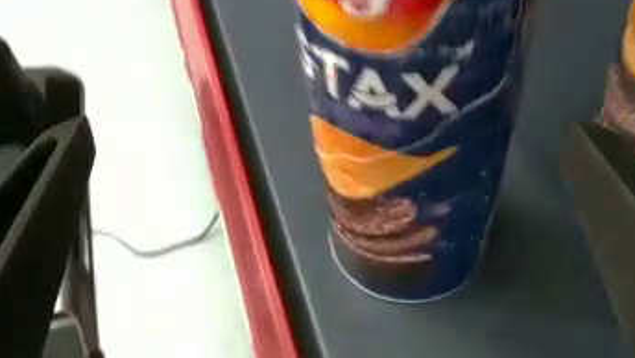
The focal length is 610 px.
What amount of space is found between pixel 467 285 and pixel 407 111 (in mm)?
131

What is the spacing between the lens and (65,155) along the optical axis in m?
0.11

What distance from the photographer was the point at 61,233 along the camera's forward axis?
10.7 centimetres

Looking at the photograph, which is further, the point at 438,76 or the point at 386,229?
the point at 386,229

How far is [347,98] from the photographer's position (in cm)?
15.7

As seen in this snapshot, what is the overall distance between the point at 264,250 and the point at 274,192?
0.04 m

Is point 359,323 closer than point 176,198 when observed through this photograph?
Yes

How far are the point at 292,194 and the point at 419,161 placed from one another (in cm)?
13.7

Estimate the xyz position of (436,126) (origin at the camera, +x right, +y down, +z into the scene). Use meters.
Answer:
(0.031, -0.014, 0.163)

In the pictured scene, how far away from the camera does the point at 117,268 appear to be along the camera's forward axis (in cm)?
142.2

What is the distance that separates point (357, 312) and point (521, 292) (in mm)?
69

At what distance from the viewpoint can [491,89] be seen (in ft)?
0.52

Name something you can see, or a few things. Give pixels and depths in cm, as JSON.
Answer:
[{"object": "blue cans", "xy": [399, 67], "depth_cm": 14.3}]

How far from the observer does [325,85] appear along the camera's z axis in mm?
158

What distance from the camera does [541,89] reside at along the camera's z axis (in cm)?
33.6

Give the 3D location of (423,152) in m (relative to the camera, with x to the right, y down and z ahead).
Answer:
(0.029, -0.008, 0.172)

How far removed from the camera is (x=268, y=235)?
29.1cm

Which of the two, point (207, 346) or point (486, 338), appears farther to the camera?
point (207, 346)
